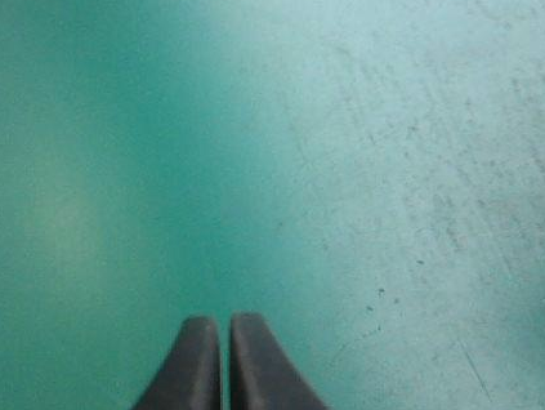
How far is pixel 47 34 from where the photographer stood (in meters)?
0.53

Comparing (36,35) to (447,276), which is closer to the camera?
(447,276)

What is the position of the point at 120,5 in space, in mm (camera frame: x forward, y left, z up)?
(526, 128, 168)

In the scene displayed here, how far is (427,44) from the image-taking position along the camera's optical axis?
458 millimetres

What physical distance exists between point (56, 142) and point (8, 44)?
117mm

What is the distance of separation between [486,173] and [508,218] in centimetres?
3.2

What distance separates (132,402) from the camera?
1.317 feet

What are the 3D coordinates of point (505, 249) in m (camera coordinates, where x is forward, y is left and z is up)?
(0.398, -0.138, -0.026)

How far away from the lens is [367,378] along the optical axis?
384 mm

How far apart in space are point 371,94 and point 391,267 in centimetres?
12.5

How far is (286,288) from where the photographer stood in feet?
1.35

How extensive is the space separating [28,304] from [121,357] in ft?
0.27

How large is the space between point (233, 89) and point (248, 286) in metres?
0.15

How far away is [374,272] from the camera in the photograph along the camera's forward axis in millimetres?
406

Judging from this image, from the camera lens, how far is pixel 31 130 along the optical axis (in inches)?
19.45

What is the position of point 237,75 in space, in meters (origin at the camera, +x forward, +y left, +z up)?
(0.478, 0.026, 0.098)

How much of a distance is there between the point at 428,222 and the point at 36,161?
29.2cm

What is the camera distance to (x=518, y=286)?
1.276ft

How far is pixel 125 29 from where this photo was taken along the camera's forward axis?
0.52 metres
